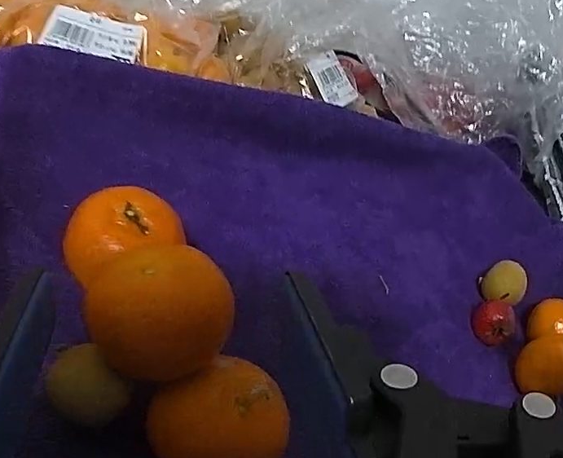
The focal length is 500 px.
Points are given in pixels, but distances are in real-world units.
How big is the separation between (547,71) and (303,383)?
35.2 cm

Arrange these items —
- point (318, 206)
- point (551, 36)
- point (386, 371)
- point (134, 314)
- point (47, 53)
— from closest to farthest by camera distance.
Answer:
point (386, 371)
point (134, 314)
point (47, 53)
point (318, 206)
point (551, 36)

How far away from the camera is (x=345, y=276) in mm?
235

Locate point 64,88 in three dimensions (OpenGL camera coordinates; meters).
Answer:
(-0.099, 0.064, -0.208)

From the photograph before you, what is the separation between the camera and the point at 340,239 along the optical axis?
254mm

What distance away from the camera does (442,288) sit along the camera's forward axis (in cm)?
26.1

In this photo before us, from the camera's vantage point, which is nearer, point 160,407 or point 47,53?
point 160,407

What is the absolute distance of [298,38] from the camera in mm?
311

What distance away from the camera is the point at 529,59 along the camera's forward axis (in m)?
0.34

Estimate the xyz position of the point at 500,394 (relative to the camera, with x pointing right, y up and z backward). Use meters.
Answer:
(0.111, -0.083, -0.223)

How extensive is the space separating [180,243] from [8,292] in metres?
0.06

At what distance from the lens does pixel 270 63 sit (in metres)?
0.30

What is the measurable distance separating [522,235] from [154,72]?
0.24 meters

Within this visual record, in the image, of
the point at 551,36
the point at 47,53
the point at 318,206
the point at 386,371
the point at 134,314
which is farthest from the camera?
the point at 551,36

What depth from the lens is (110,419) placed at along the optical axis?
0.13 m

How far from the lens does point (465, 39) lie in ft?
1.15

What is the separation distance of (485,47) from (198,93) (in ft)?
0.78

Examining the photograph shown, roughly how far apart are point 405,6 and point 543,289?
0.23 metres

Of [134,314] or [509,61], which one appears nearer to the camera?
[134,314]

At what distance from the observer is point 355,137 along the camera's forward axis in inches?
11.44

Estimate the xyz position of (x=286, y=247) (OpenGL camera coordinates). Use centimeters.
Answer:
(0.2, -0.9, -23.3)

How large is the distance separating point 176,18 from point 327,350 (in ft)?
0.82

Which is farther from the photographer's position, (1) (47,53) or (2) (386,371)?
(1) (47,53)
